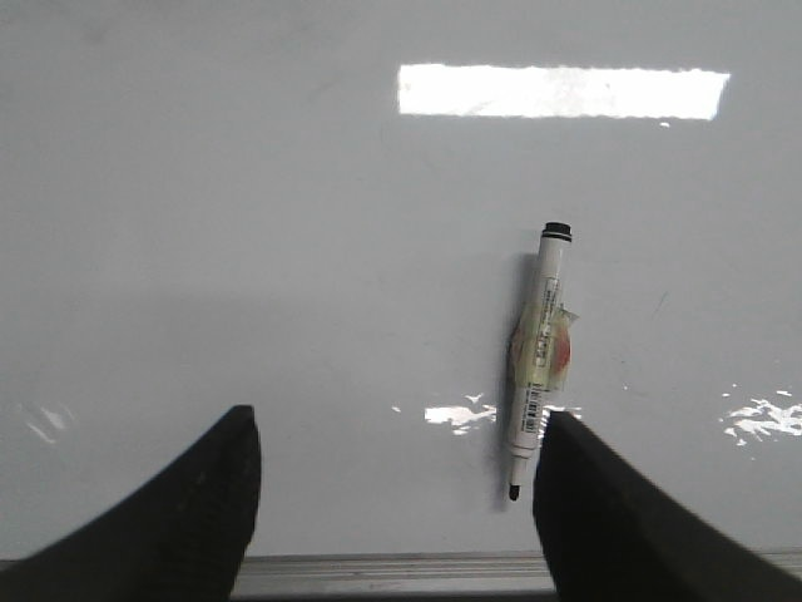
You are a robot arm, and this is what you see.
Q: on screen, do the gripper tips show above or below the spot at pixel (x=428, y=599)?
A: above
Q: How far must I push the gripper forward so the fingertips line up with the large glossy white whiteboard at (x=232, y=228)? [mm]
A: 220
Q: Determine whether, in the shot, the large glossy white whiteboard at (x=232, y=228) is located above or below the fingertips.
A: above
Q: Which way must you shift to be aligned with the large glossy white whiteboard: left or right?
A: left
